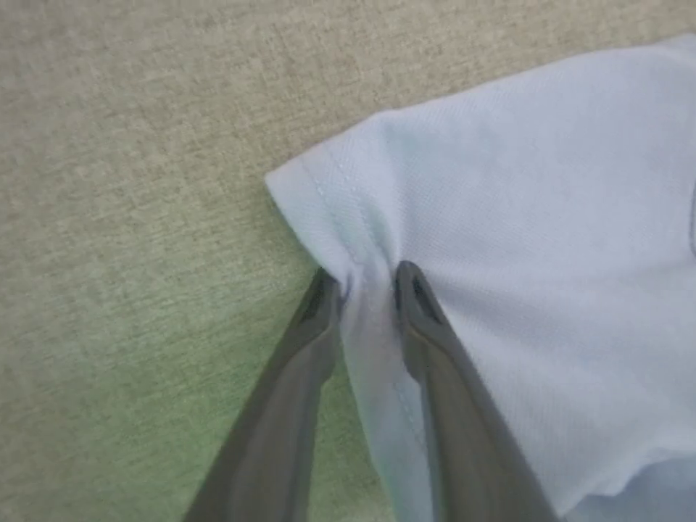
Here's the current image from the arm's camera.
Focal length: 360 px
Input: Find the depth of pixel (25, 267).
Output: I'd say 84 mm.
Input: Pixel (45, 478) and pixel (228, 288): distance?
Output: Roughly 71 mm in a straight line.
Input: How far off is pixel (115, 249) from whoever took this picture?
Output: 85 mm or so.
Input: Depth to pixel (228, 288), please.
Output: Its depth is about 89 mm.
Input: Say how far pixel (115, 249) is from pixel (186, 328).
Output: Around 26 mm.
Input: Could you work out the distance between pixel (255, 344) and pixel (25, 267)?
Output: Estimated: 58 mm.
Input: At what distance from the camera does pixel (45, 478) appear?
Output: Estimated at 92 mm.
